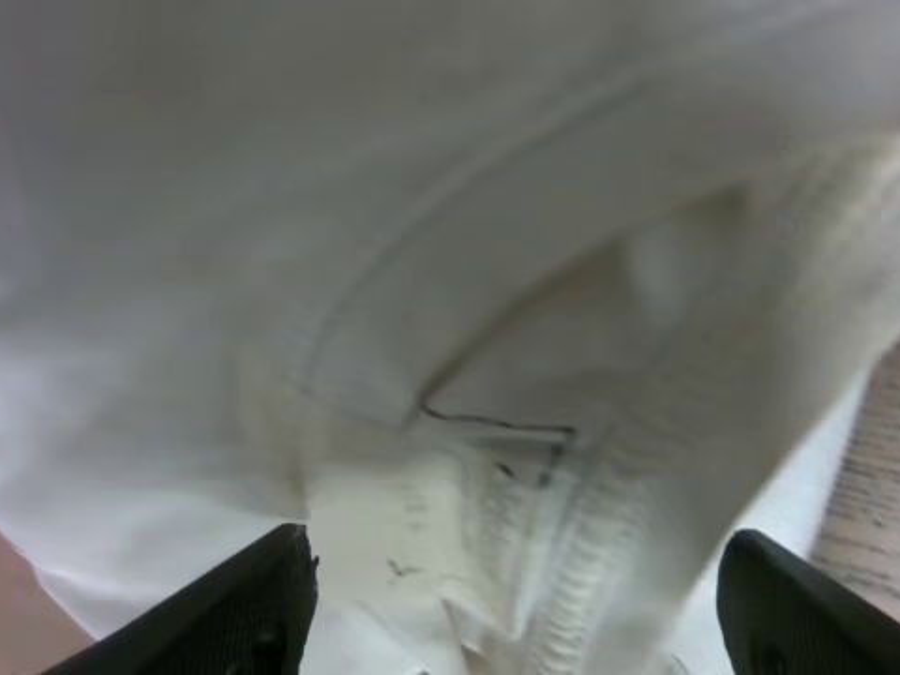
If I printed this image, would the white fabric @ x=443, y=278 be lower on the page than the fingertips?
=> No.
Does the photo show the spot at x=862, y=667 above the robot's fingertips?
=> No.
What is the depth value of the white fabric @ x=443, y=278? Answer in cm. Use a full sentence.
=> The white fabric @ x=443, y=278 has a depth from the camera of 13.5 centimeters.
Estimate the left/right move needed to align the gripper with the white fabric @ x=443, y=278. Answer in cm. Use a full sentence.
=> I need to move sideways to line up with the white fabric @ x=443, y=278, and the move is 1.6 centimeters to the left.
